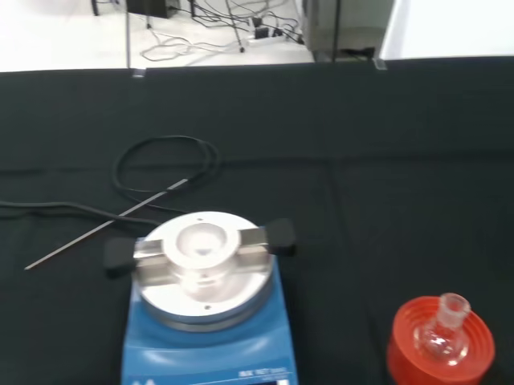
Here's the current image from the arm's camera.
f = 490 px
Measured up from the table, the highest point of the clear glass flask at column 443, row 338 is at 10 cm.
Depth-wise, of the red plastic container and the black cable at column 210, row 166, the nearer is the red plastic container.
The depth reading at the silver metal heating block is 47 cm.
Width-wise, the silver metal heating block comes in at 14 cm.
